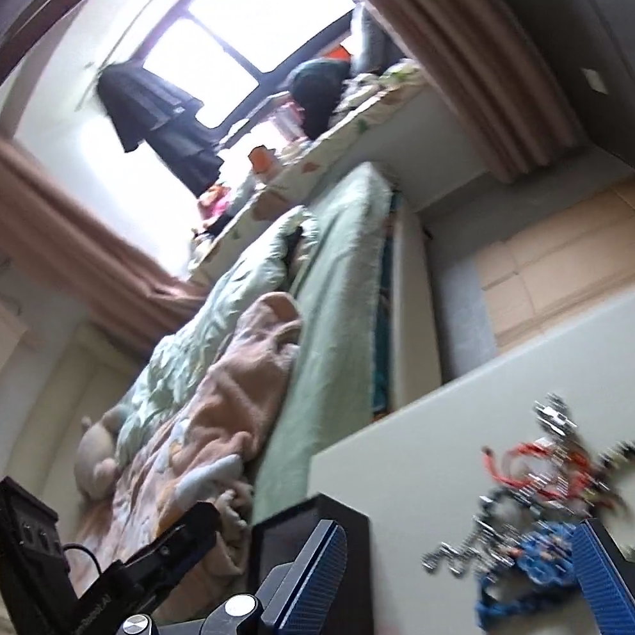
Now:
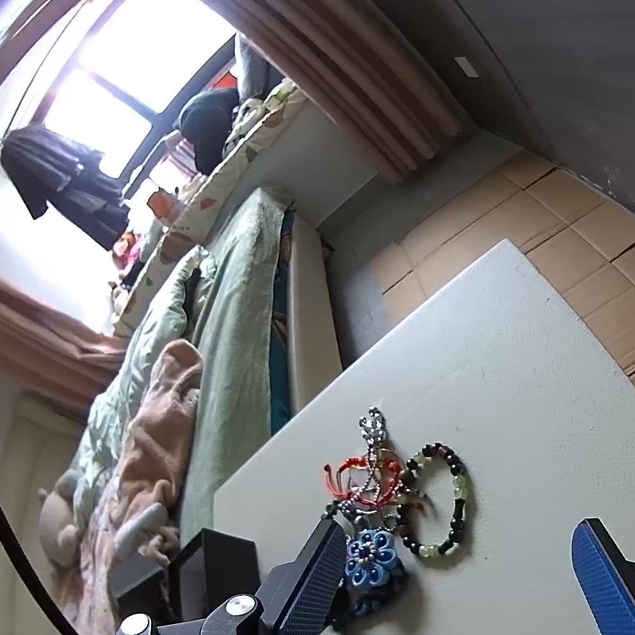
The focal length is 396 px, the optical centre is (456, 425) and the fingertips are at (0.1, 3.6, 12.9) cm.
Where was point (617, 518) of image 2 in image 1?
out of view
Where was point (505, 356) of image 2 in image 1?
out of view
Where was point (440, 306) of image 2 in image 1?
[632, 311]
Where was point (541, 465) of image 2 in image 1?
out of view
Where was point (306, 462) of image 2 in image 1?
[445, 441]
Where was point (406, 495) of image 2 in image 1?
[597, 491]
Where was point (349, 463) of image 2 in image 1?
[525, 448]
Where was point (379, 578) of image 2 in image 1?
[567, 576]
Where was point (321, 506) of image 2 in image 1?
[474, 490]
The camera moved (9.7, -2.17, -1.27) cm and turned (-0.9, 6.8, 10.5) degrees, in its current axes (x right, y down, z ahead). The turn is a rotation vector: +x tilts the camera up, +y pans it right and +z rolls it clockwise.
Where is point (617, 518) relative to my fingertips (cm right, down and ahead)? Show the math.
Match in image 1: out of view, so can't triangulate
Depth by eye: about 17.6 cm
Right of the camera: about 7.8 cm
Down from the camera: about 4.5 cm
From the fingertips = (right, down, depth) - fingertips = (7.8, 4.5, 17.6) - (0.1, 3.6, 12.9) = (7.7, 0.9, 4.7) cm
Between the fingers? no
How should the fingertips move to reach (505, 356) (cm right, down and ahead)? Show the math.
Match in image 1: out of view, so can't triangulate
Depth by eye: about 25.1 cm
Right of the camera = (x - centre x) * depth / focal length = (505 - 456) * 25.1 / 396 = 3.1 cm
Down from the camera = (y - centre y) * depth / focal length = (356 - 425) * 25.1 / 396 = -4.4 cm
From the fingertips = (right, down, depth) - fingertips = (3.1, -4.4, 25.1) - (0.1, 3.6, 12.9) = (3.0, -8.0, 12.2) cm
Between the fingers? no
